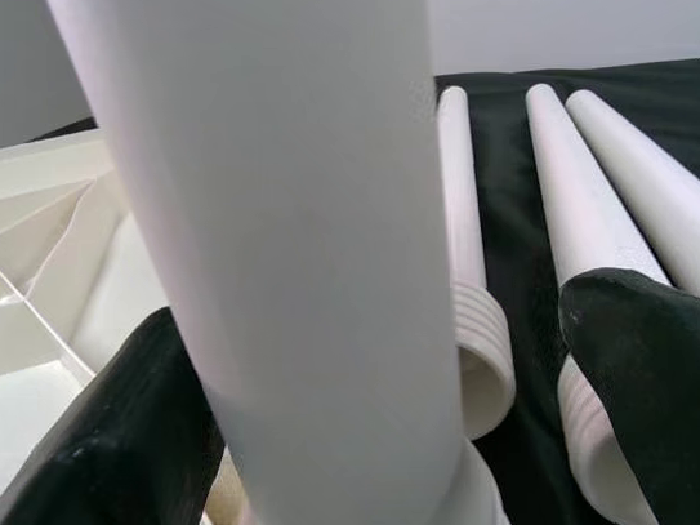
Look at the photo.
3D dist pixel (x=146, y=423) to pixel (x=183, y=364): 10 mm.
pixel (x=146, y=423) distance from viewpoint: 61 mm.
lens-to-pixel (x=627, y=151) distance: 278 mm.
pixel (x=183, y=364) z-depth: 68 mm.
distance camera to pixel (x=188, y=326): 63 mm.
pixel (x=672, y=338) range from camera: 67 mm.
